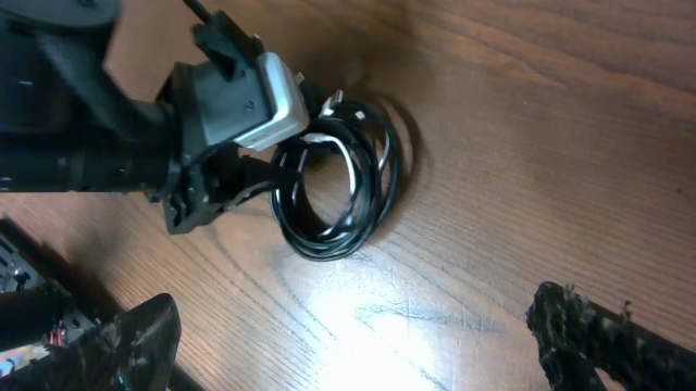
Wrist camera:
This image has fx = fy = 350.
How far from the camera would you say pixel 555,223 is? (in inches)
9.9 in.
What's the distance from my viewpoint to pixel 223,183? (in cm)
21.8 cm.
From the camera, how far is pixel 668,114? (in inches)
9.1 in.
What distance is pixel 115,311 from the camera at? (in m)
0.409 m.
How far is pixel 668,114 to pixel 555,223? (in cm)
9.9 cm.
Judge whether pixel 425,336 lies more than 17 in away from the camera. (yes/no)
No.
